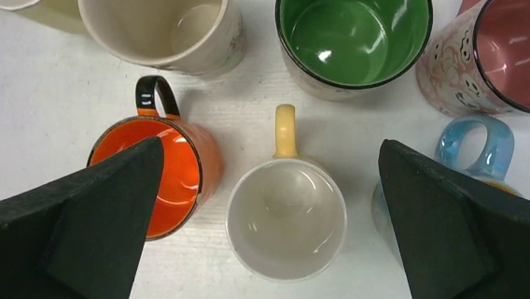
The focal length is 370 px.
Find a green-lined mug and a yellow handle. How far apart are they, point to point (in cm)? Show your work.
Green-lined mug: at (355, 12), depth ≈ 33.4 cm
Yellow handle: at (285, 111), depth ≈ 25.6 cm
Difference in the image plane ≈ 11.0 cm
Depth difference = 33.4 - 25.6 = 7.8 cm
Straight-line distance = √(difference in the image plane² + depth difference²) = √(11.0² + 7.8²) = 13.5 cm
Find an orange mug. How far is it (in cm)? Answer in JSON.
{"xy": [173, 205], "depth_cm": 33.3}
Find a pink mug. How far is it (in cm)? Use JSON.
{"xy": [505, 57], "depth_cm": 31.1}
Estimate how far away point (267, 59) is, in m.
0.349
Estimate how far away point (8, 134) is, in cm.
35.8
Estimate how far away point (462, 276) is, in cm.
8.4
